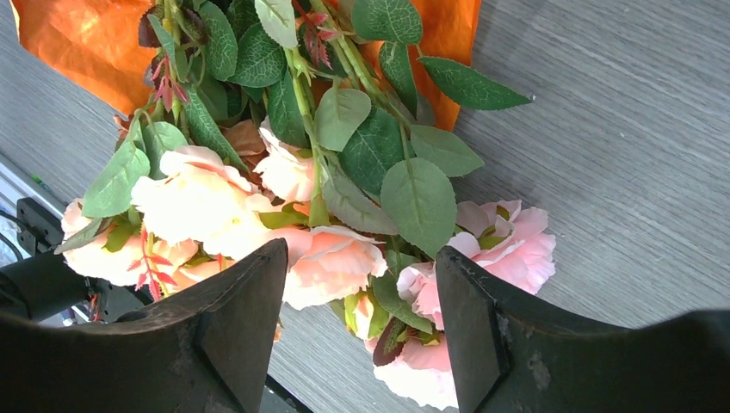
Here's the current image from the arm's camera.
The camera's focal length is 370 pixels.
To center on the orange paper located at column 77, row 33, the arm must translate left.
The gap between the jaw tips and the veined leaf located at column 465, row 85 is about 8.5cm.
Moving straight along its axis, the tool tip reaches the level of the orange paper located at column 77, row 33 after 13.7cm.
